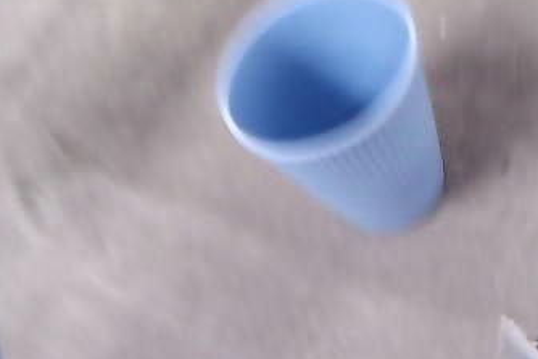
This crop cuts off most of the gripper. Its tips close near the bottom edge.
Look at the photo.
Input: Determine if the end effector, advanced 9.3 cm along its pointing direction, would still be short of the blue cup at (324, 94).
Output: yes
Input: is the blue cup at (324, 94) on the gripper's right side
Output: yes
